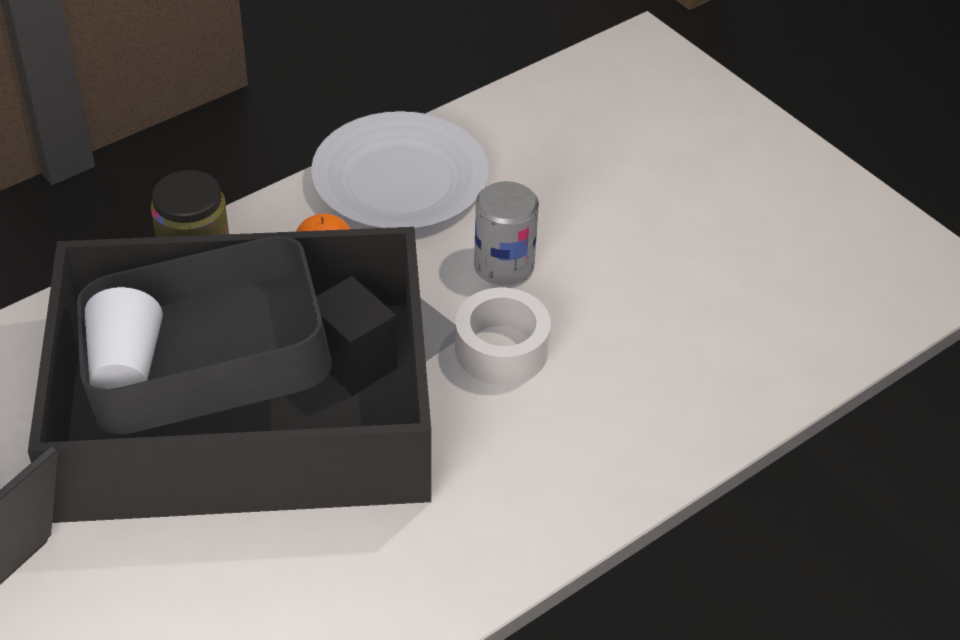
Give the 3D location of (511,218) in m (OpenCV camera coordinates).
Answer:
(0.036, -0.117, 1.815)

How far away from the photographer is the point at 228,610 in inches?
61.90

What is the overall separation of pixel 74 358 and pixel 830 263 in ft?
2.990

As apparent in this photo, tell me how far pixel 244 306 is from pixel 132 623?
37.5 centimetres

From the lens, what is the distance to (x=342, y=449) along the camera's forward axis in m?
1.592

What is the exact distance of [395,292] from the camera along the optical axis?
1.847m

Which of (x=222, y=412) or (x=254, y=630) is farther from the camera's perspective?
(x=222, y=412)

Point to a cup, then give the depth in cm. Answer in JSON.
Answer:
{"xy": [121, 336], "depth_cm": 161.3}

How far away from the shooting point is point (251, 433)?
5.165ft

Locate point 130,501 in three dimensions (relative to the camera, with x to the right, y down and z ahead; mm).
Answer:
(-361, 188, 1624)

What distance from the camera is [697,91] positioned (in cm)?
216.1

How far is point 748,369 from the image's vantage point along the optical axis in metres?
1.812

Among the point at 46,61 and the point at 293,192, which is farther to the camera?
the point at 46,61

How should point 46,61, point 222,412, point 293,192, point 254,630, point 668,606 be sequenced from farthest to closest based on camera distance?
point 46,61
point 668,606
point 293,192
point 222,412
point 254,630

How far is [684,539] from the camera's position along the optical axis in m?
2.653

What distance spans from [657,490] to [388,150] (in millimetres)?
628

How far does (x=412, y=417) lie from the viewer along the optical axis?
174.5 cm

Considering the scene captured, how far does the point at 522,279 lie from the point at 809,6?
2084 millimetres

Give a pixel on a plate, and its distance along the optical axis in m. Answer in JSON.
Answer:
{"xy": [399, 169], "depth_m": 2.029}
